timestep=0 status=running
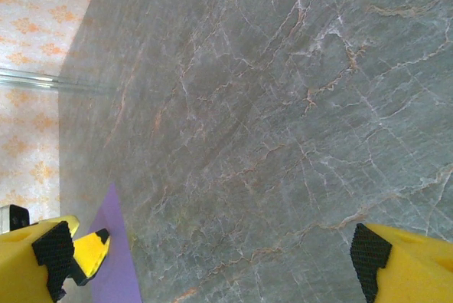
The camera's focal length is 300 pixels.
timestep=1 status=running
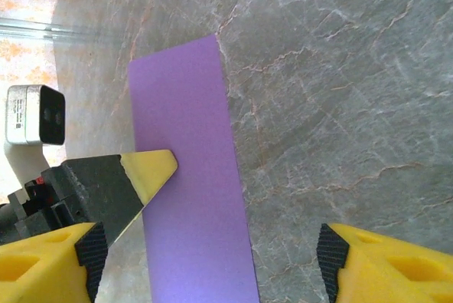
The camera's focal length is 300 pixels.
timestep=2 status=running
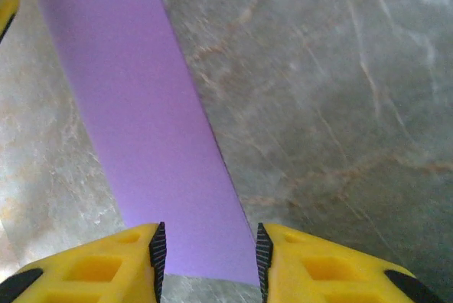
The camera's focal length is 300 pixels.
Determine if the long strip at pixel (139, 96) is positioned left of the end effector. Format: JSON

{"answer": true}

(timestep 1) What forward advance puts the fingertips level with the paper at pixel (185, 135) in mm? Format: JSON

{"answer_mm": 135}

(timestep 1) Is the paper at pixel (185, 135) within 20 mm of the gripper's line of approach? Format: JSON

{"answer": false}

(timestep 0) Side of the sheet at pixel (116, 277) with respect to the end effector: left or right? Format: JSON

{"answer": "left"}

